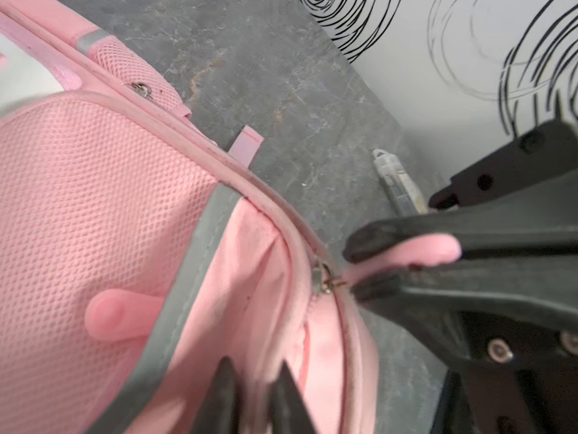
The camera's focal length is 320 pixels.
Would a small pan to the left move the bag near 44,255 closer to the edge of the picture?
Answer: No
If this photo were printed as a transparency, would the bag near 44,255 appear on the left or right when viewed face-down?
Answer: Right
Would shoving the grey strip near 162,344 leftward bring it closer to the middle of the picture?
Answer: No
